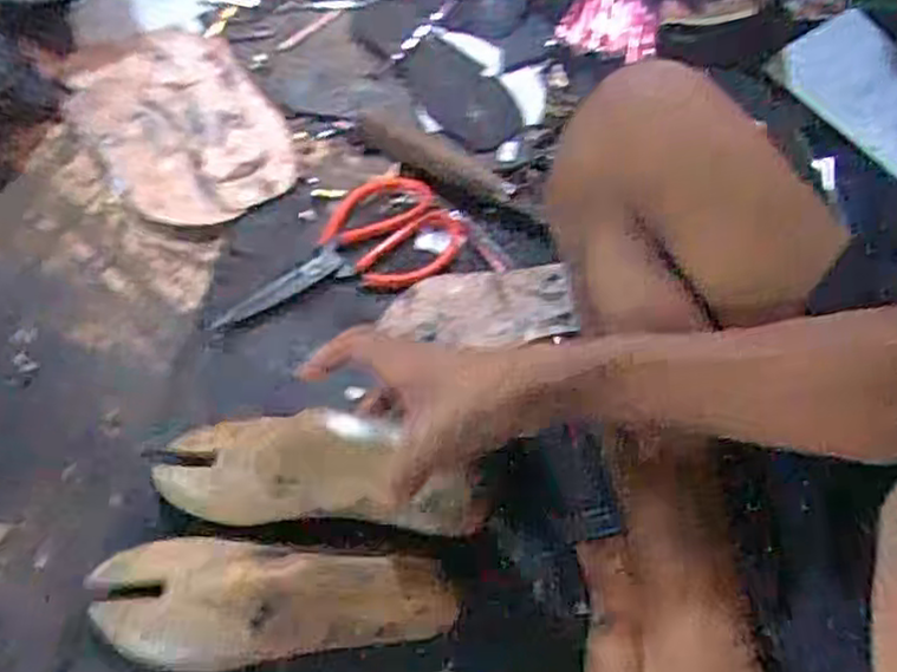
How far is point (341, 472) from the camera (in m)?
0.51
